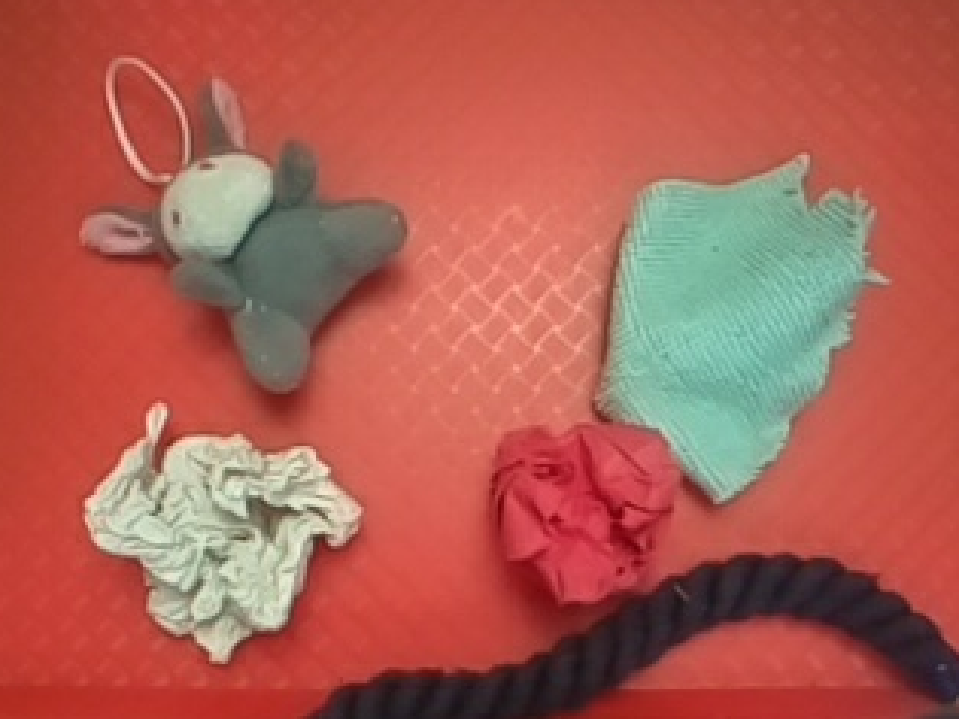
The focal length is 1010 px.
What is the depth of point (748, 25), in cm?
28.1
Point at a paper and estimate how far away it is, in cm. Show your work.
Pixel: (220, 517)
Endpoints: (124, 453), (303, 589)
Apparent span = √((303 - 124)² + (589 - 453)²) = 225 px
Physical span ≈ 6.1 cm
Distance from the camera = focal length × physical span / apparent span = 1010 × 6.1 / 225 = 27.4 cm
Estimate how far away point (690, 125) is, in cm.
27.9
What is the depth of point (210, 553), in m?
0.262
